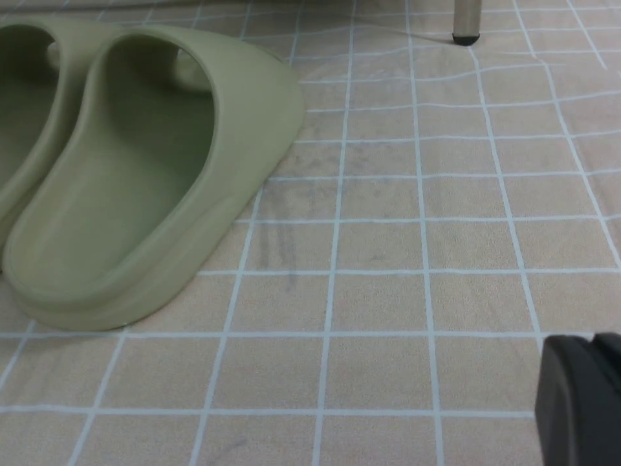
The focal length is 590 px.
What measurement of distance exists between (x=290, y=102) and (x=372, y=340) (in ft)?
0.62

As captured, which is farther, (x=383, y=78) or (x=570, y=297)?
(x=383, y=78)

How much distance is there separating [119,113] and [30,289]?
13.4 centimetres

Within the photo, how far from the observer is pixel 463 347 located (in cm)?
26.7

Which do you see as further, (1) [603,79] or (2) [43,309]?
(1) [603,79]

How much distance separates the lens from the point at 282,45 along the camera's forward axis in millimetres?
504

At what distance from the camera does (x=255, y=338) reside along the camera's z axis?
0.28 meters

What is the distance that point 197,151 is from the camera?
14.61 inches

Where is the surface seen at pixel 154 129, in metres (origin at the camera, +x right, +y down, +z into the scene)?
(-0.100, -0.067, 0.386)

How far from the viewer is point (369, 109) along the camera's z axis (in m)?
0.42

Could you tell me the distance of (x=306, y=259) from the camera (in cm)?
31.8

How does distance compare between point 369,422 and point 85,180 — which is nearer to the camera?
point 369,422

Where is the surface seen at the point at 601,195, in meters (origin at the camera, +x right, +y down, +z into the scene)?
(0.168, -0.021, 0.332)

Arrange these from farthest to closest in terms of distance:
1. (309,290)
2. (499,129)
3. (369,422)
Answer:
(499,129) → (309,290) → (369,422)

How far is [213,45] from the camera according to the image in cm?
34.7

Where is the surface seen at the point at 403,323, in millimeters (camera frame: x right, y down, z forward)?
(45, 43, 280)

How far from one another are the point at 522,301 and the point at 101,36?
300 millimetres

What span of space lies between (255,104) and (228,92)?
0.03 meters

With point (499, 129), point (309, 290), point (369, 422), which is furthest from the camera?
point (499, 129)

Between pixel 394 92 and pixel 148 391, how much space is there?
277 millimetres

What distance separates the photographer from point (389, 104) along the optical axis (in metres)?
0.42

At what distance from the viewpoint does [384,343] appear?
27.2 centimetres

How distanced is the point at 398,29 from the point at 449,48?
56mm
